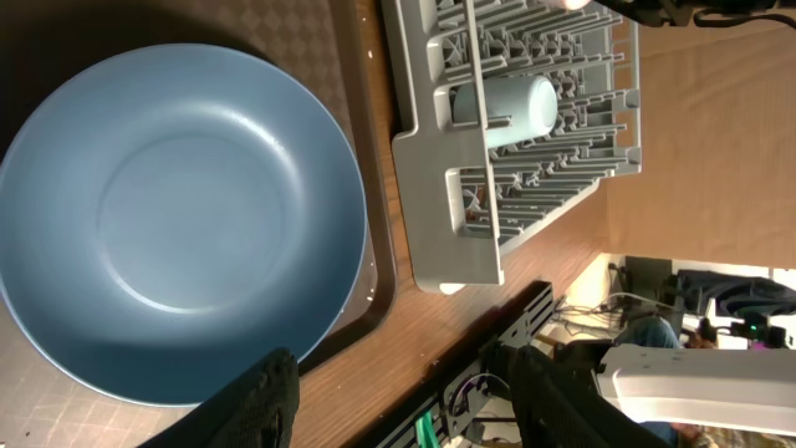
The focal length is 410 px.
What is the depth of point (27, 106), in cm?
20.2
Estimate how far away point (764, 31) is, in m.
0.652
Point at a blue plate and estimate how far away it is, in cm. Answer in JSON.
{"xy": [183, 229], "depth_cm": 25.6}
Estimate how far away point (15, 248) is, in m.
0.173
